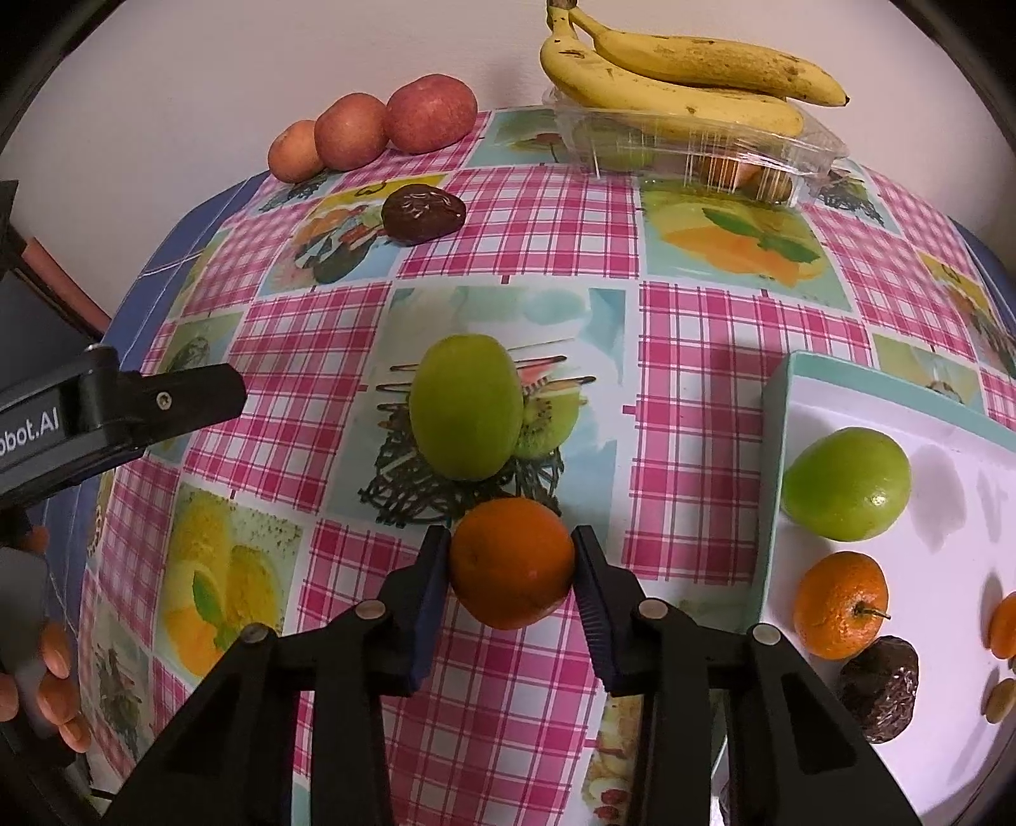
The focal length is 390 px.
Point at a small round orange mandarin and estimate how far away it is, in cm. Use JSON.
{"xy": [512, 561], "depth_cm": 9.5}
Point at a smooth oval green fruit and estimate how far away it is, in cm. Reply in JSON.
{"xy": [466, 406], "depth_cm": 11.7}
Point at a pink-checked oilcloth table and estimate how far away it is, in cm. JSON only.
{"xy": [521, 241], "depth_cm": 17.7}
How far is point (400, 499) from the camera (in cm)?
14.5
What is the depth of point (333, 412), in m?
0.17
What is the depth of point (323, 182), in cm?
27.7
